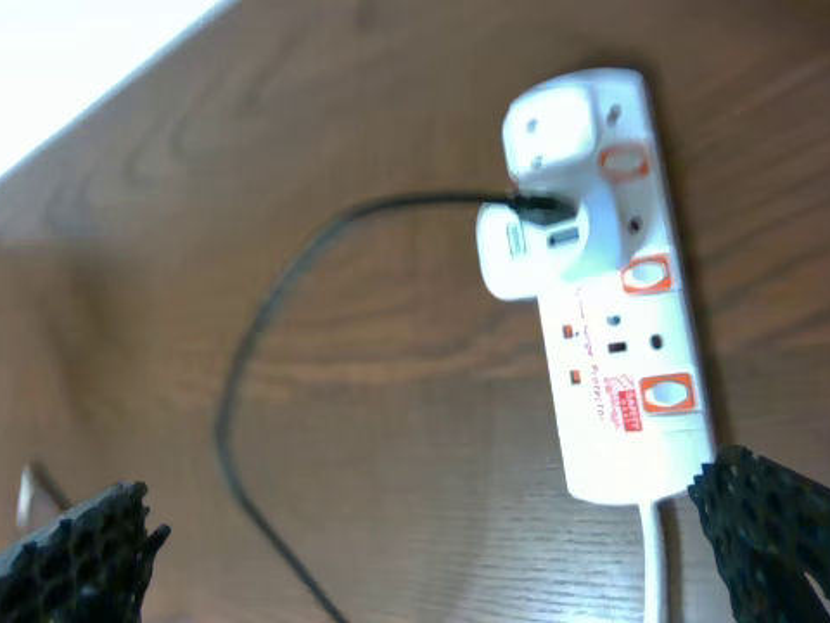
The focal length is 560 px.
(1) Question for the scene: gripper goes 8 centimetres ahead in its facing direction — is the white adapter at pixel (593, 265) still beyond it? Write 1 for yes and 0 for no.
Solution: 1
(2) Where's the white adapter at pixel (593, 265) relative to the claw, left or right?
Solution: Right.
